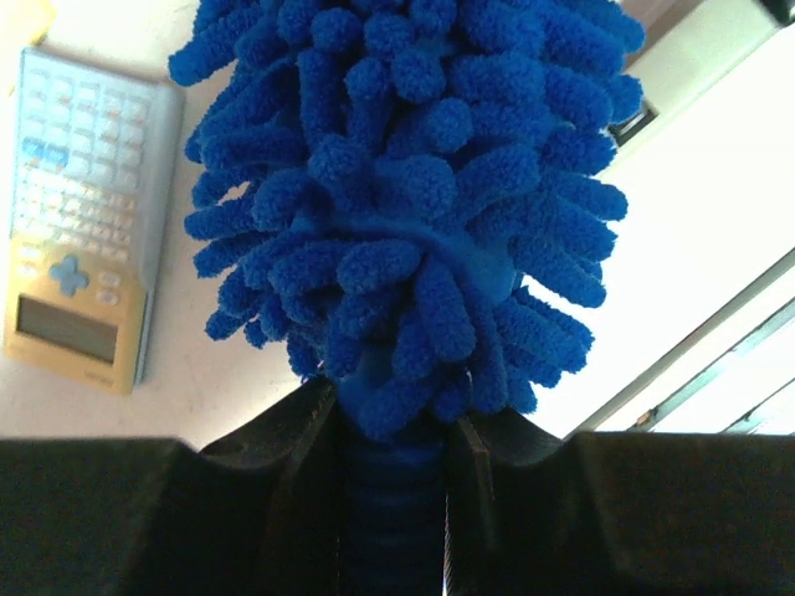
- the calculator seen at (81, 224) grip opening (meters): 0.079
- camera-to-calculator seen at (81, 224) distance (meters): 0.239
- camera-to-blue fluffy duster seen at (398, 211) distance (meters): 0.094
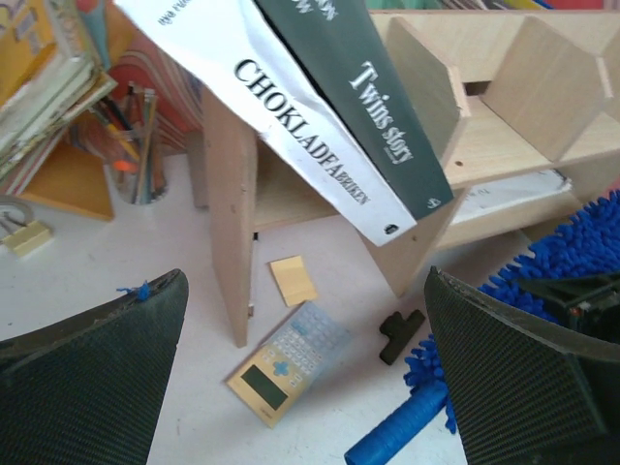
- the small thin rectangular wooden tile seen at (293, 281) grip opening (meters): 0.052
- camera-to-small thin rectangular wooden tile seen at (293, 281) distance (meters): 0.580
